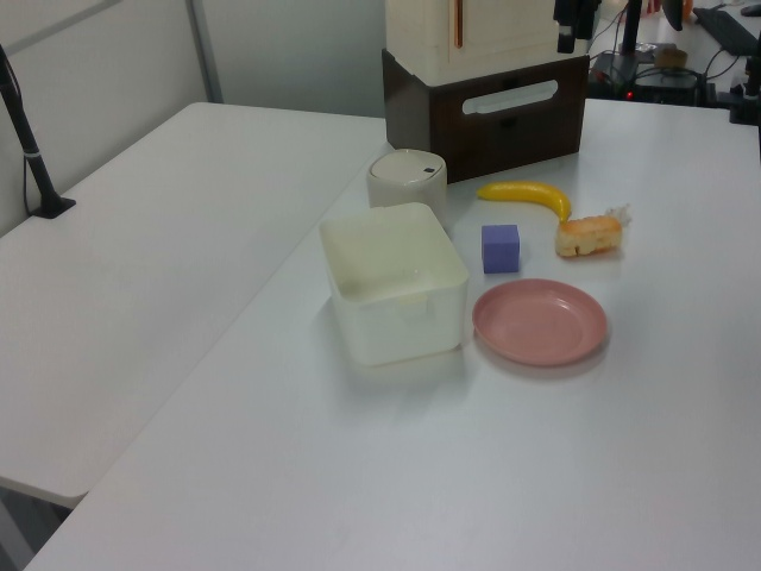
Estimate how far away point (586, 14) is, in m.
1.038
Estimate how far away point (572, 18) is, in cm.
93.9
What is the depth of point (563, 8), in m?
0.963
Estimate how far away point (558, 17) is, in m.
0.945
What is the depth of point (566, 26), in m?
0.961
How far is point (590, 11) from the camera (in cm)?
103.4
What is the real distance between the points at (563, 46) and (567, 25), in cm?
2.9
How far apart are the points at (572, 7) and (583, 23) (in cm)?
12.4
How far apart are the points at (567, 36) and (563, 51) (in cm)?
2.4
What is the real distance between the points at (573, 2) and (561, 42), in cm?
5.7
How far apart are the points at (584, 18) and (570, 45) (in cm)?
9.5
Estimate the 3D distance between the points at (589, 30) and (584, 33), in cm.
0.8
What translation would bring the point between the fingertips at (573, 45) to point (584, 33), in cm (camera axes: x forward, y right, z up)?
2.8, 2.3, 2.6
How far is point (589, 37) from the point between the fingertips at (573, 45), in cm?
4.5
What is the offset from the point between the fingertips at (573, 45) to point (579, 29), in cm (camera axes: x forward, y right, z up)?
2.8, 1.6, 3.3
